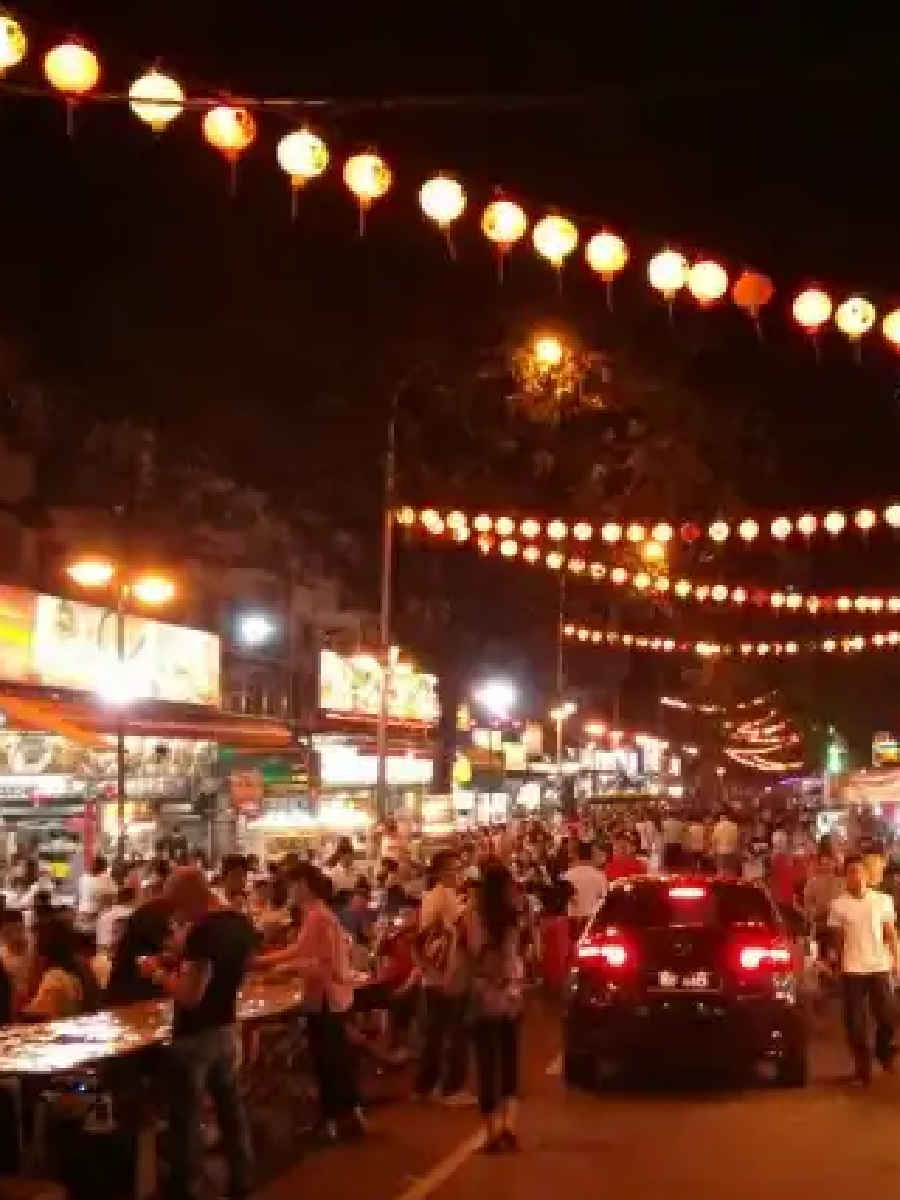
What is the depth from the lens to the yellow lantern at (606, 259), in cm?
1249.2
